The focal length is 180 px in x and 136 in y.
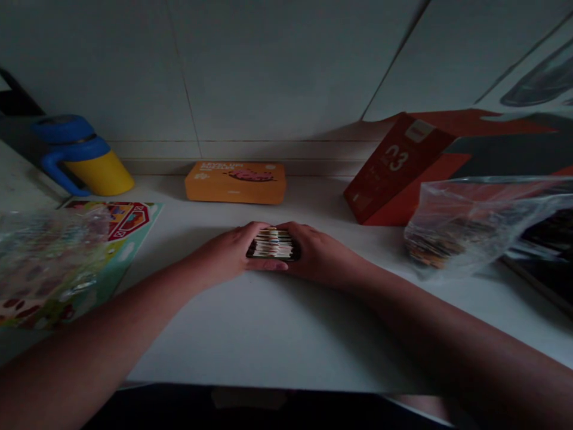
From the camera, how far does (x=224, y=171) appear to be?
16.05 inches

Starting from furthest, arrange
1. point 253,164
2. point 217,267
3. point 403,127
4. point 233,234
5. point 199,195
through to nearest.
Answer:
point 253,164, point 199,195, point 403,127, point 233,234, point 217,267

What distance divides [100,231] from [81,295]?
5.71 inches

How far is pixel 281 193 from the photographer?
41.3 cm

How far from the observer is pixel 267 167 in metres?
0.447

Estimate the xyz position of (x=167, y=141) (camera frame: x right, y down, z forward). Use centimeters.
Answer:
(-28.0, -23.2, 38.2)

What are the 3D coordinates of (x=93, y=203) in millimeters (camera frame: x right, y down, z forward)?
(-452, -37, 336)

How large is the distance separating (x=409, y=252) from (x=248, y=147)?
42.7 cm

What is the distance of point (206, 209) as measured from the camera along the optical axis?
39.3cm

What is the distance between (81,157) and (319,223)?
517mm

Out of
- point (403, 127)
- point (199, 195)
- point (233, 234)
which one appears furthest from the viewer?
point (199, 195)

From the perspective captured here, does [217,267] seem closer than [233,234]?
Yes

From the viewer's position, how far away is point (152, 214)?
348 millimetres

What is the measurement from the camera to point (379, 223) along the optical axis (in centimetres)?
40.7

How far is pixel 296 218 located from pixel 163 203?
311 mm

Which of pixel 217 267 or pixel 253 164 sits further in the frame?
pixel 253 164

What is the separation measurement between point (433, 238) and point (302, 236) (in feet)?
0.694

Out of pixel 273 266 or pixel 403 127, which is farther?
pixel 403 127

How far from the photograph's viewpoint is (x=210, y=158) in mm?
452

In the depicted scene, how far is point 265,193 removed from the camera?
0.407m

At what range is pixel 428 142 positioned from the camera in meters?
0.293

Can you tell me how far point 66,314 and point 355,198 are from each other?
0.564m

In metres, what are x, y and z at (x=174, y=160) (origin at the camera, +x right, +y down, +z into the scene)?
(-0.295, -0.193, 0.433)
